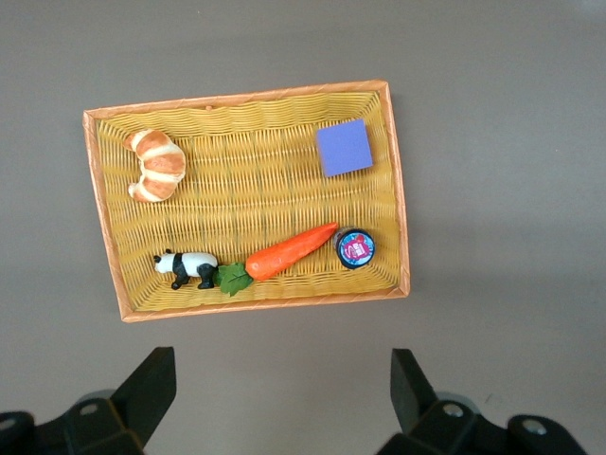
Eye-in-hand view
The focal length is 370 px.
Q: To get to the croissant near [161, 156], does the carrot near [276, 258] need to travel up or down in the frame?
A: up
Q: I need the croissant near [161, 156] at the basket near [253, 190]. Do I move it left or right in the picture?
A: right
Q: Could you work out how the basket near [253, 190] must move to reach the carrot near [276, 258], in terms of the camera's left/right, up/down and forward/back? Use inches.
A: right 1.4 in, down 3.8 in and back 0.9 in
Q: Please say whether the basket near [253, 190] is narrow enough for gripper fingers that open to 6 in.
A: no
